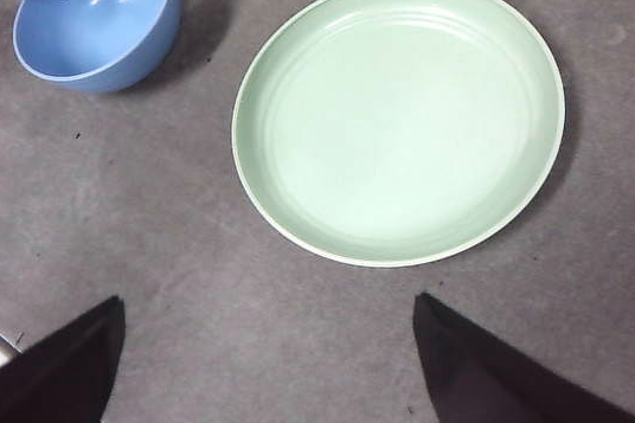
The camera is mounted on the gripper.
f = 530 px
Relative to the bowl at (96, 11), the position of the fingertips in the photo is lower.
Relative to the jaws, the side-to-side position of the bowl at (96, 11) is 14.7 cm left.
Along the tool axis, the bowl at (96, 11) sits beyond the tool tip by 37.6 cm.
